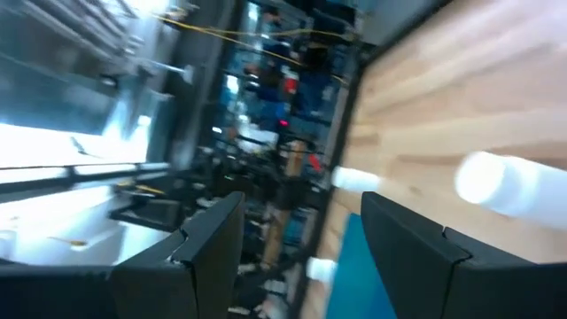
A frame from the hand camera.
<question>What depth would a depth sensor at the camera report for the bottle near x=508, y=184?</question>
<answer>17.8 centimeters</answer>
<question>Side of the bottle near x=508, y=184 with respect to the end effector: left or right?</question>
<answer>Right</answer>
